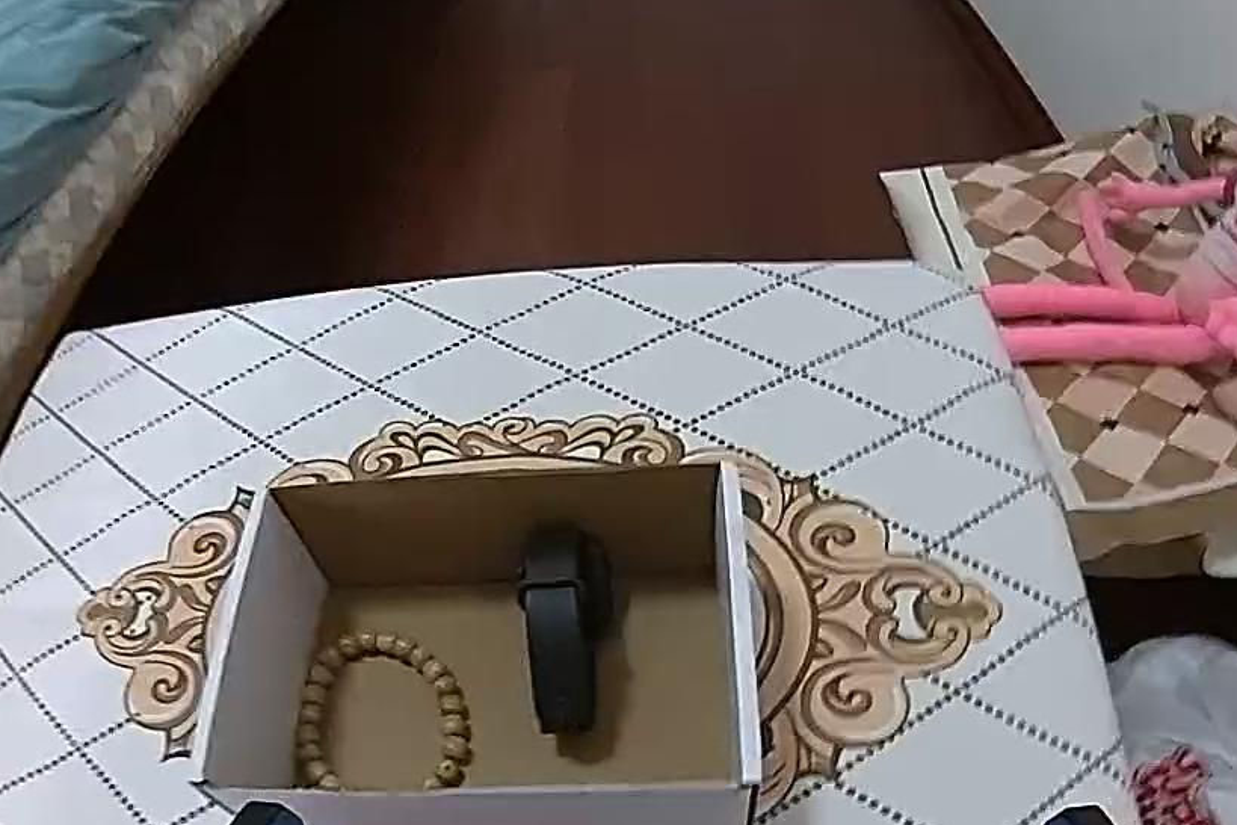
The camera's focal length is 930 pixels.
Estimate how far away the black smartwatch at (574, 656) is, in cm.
34.3
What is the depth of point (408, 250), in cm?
123.5
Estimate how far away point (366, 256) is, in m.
1.233
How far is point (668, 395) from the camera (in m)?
0.446
